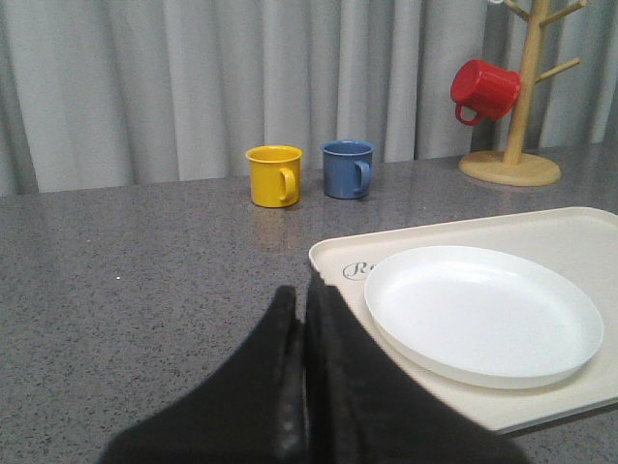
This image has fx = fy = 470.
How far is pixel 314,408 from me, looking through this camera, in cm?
9.5
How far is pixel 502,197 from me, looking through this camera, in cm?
67.5
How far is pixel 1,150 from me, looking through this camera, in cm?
67.1
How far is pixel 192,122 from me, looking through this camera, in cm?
71.8
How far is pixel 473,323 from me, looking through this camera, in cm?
39.9
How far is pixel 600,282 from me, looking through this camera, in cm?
45.9
